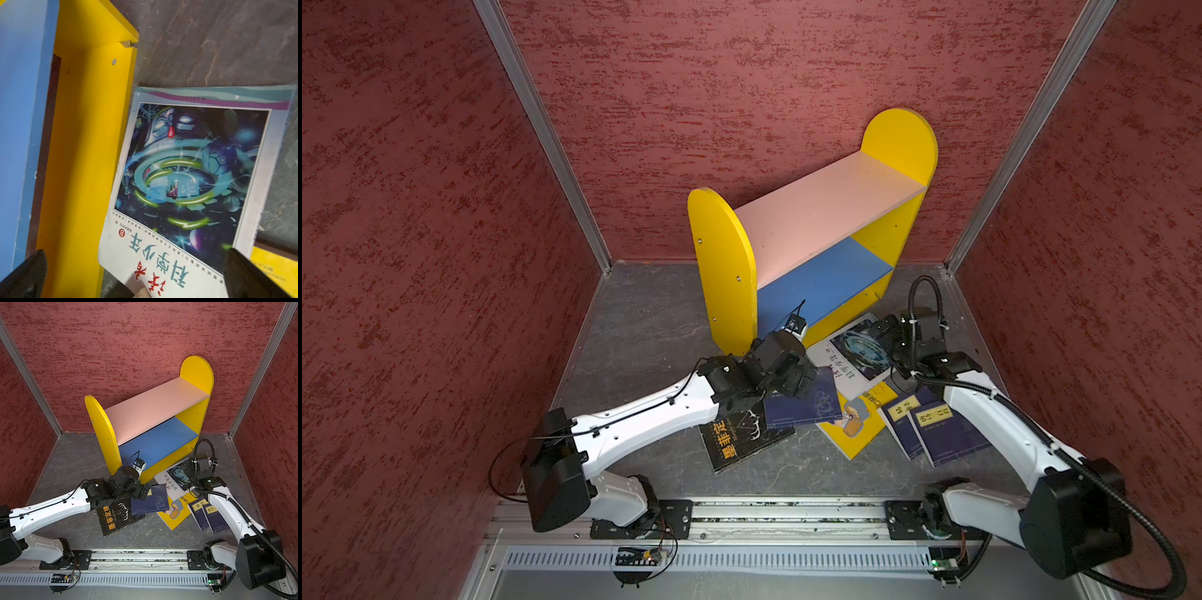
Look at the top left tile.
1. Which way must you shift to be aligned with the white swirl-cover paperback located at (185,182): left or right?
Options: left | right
right
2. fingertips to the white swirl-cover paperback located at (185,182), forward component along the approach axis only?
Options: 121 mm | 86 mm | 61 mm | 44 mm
121 mm
